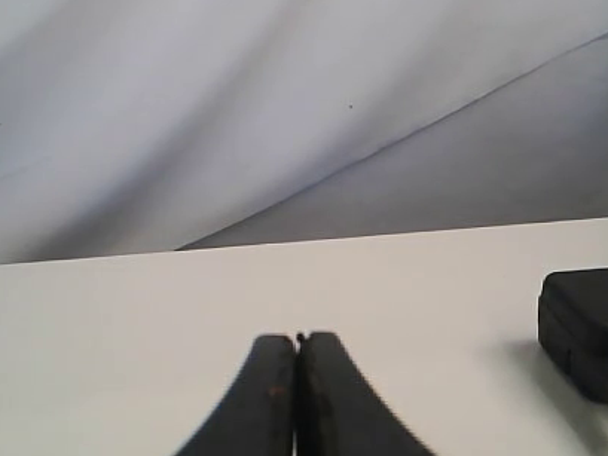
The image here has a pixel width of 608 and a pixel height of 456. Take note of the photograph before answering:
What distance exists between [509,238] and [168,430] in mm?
387

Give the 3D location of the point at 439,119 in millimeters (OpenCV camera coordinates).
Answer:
(176, -142, 957)

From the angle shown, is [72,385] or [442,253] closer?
[72,385]

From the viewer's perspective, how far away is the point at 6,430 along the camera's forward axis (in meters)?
0.465

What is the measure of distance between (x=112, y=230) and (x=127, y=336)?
1.296 ft

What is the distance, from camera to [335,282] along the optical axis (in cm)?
63.0

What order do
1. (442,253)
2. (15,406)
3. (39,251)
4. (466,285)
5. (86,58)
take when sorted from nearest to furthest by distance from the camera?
(15,406)
(466,285)
(442,253)
(86,58)
(39,251)

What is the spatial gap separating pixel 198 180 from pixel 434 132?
0.316 metres

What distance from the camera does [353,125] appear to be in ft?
3.081

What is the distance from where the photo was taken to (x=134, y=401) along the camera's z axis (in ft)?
1.596

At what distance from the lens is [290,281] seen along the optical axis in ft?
2.087

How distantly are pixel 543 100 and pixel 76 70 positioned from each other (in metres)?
0.592

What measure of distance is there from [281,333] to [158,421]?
0.139 metres

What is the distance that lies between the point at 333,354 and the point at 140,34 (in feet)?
2.605

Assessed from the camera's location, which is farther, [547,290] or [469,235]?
[469,235]

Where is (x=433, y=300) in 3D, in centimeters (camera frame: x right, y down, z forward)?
(10.4, 5.9, 59.4)

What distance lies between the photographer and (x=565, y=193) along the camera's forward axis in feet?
3.407

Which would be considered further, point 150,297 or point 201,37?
point 201,37

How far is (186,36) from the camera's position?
85.1 centimetres

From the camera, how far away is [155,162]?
2.975 ft

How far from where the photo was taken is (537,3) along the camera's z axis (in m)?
0.916

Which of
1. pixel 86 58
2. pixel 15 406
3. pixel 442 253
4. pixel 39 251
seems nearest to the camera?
pixel 15 406

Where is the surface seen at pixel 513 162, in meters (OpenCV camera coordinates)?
(0.286, -0.089, 1.006)
